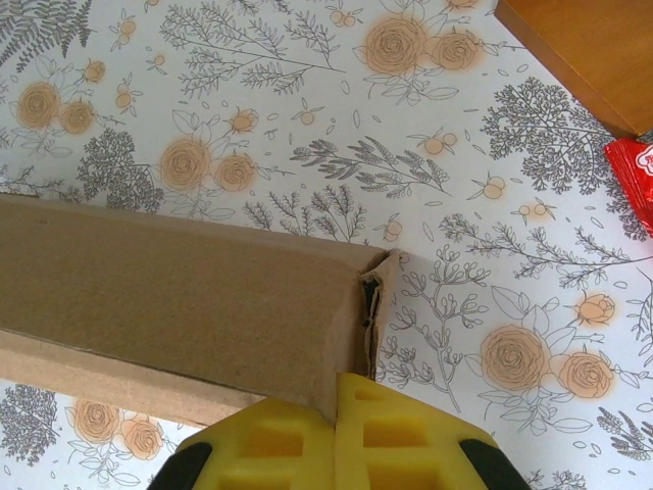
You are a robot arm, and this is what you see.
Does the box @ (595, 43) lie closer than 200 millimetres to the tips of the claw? No
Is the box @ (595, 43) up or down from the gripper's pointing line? It's up in the gripper's frame.
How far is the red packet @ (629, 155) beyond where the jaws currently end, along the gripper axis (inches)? Looks like 6.2 inches.
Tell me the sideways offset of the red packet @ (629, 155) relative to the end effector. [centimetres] That's 17.3 centimetres to the right.
